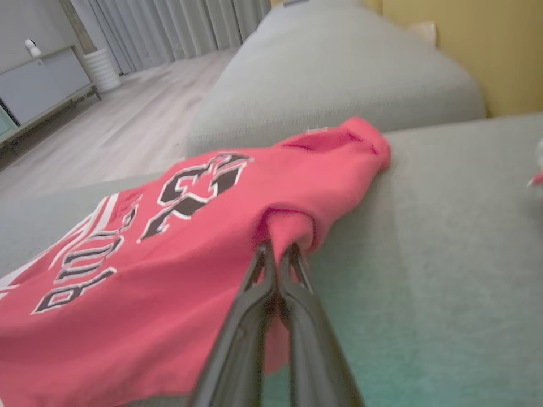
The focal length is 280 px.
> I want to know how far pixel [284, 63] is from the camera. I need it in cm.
roughly 65.3 centimeters
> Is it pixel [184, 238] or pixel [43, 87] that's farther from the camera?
pixel [43, 87]
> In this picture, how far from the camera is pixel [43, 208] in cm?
roughly 35.6 centimeters
